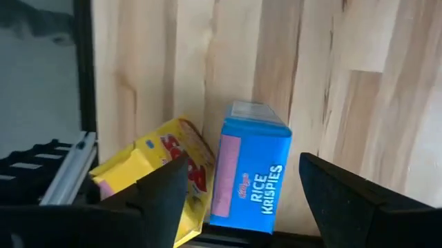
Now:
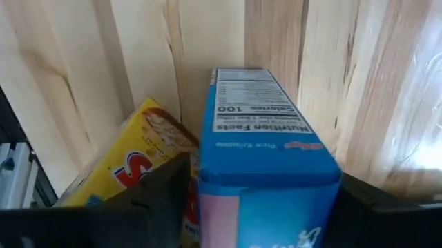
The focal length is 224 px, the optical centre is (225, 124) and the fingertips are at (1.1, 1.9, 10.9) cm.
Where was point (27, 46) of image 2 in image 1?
[119, 71]
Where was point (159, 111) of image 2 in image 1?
[189, 123]
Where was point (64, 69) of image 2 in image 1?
[135, 87]
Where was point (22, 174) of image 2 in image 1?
[87, 153]
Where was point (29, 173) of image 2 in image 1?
[90, 154]
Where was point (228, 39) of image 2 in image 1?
[242, 81]
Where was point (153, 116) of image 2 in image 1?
[185, 123]
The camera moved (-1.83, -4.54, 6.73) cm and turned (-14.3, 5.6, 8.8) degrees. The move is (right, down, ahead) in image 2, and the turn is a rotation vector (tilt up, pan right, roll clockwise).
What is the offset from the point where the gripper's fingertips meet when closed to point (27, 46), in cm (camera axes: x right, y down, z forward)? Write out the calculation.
Match in image 1: (119, 71)
Lens distortion: small
With the camera's turn undone = (119, 71) rotated by (14.3, -5.6, -8.8) degrees = (67, 24)
Parallax in x = 67 − 27 = 40 px
Pixels from centre = 67 − 225 = -158 px
Depth = (focal length × move right − pixels from centre × move ahead) ÷ parallax = (224 × (-1.83) − (-158) × 6.73) ÷ 40 = (-409.92 − (-1063.34)) ÷ 40 = 653.42 ÷ 40 = 16.3 cm
Right of the camera ≈ -14.7 cm
Down from the camera ≈ -5.7 cm
From the fingertips = (right, down, depth) − fingertips = (-14.7, -5.7, 16.3) − (1.1, 1.9, 10.9) = (-15.8, -7.6, 5.4) cm
Between the fingers? no
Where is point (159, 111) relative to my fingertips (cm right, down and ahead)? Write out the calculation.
Match in image 1: (189, 123)
Lens distortion: small
With the camera's turn undone = (189, 123) rotated by (14.3, -5.6, -8.8) degrees = (160, 73)
Parallax in y = 73 − 111 = -38 px
Pixels from centre = 73 − 124 = -51 px
Depth = (focal length × move down − pixels from centre × move ahead) ÷ parallax = (224 × (-4.54) − (-51) × 6.73) ÷ (-38) = (-1016.96 − (-343.23)) ÷ (-38) = -673.73 ÷ (-38) = 17.7 cm
Right of the camera = (x − centre x) × depth ÷ focal length = (159 − 225) × 17.7 ÷ 224 = -5.2 cm
Down from the camera = (y − centre y) × depth ÷ focal length = (111 − 124) × 17.7 ÷ 224 = -1.0 cm
From the fingertips = (right, down, depth) − fingertips = (-5.2, -1.0, 17.7) − (1.1, 1.9, 10.9) = (-6.3, -2.9, 6.8) cm
Between the fingers? no
